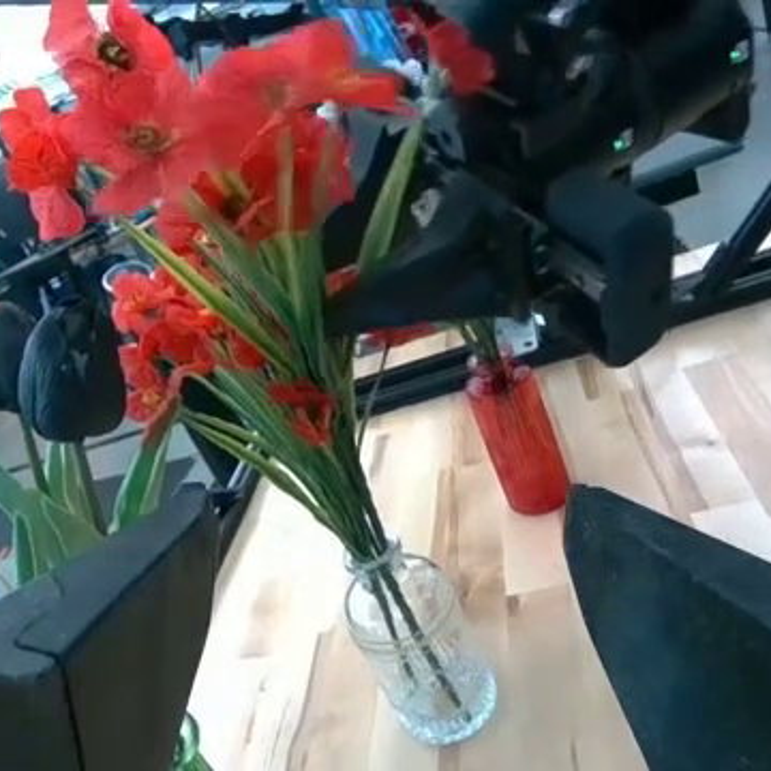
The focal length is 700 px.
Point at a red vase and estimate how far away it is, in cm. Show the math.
Position in the image: (504, 395)
Opposite edges: (485, 445), (552, 422)
Span in the image = √((552 − 485)² + (445 − 422)²) = 71 px
Actual span ≈ 4.8 cm
Depth = focal length × actual span ÷ span in the image = 700 × 4.8 ÷ 71 = 47.3 cm
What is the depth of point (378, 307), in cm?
25.1
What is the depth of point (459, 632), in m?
0.395
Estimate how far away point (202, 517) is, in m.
0.096
